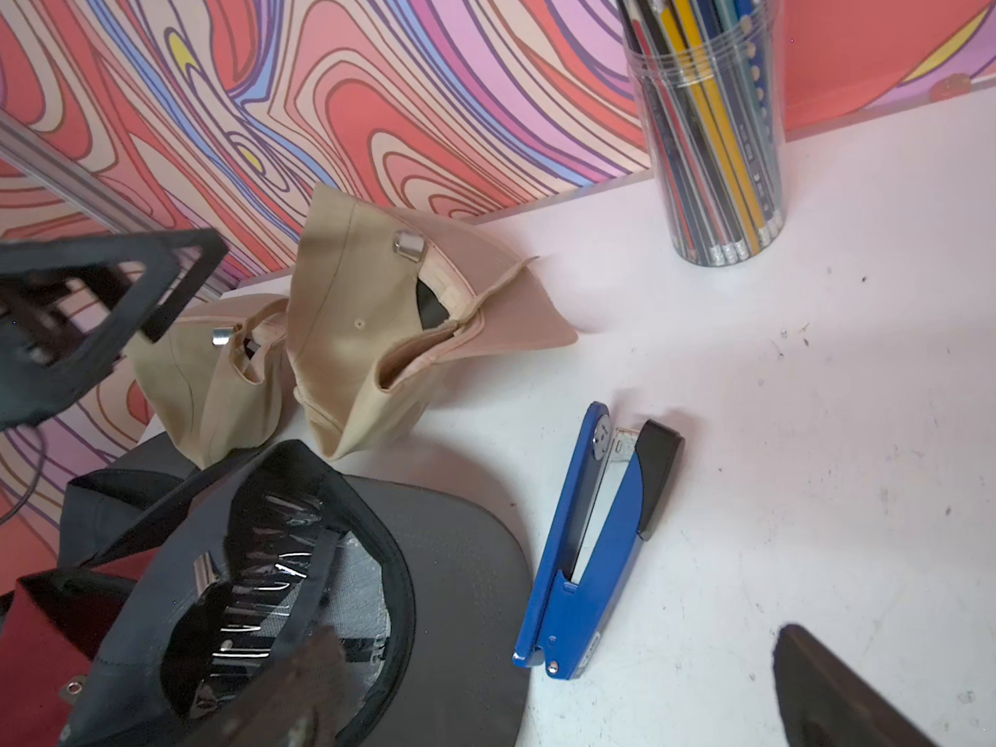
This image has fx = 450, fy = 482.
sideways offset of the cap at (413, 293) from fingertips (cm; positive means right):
-12.5
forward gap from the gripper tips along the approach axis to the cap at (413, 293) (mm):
298
